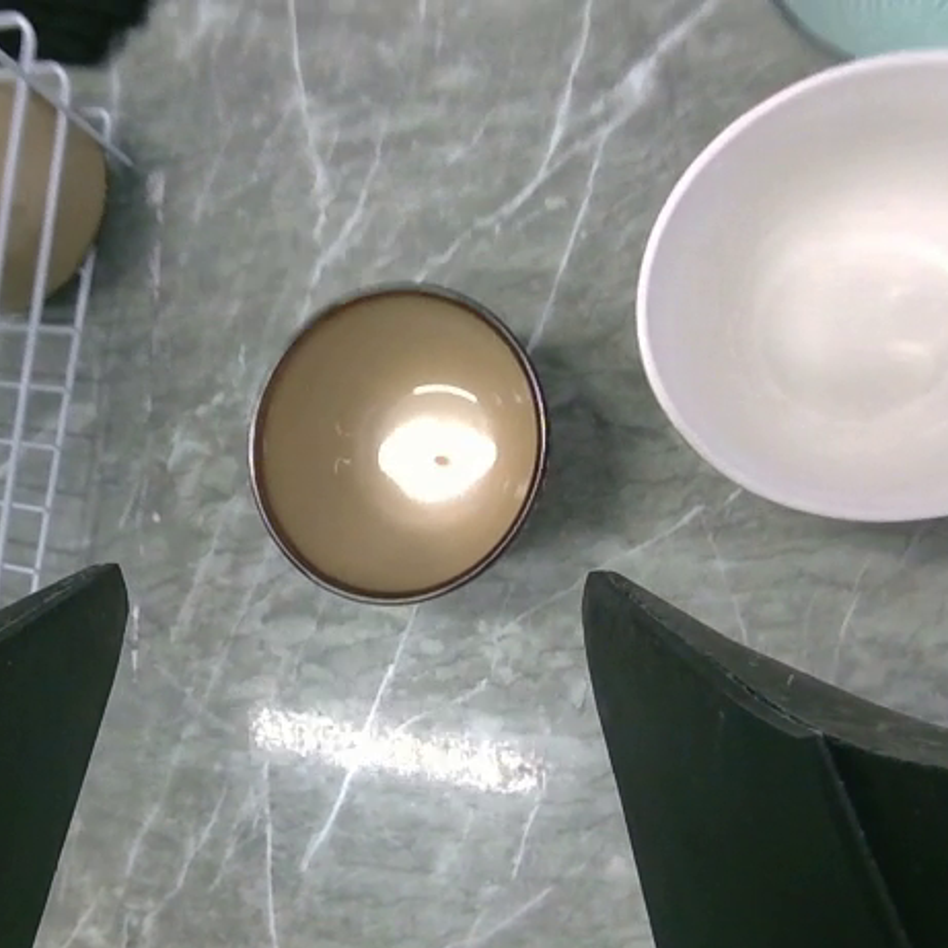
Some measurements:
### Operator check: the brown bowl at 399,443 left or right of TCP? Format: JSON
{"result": "right"}

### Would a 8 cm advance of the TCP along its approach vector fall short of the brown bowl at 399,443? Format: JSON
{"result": true}

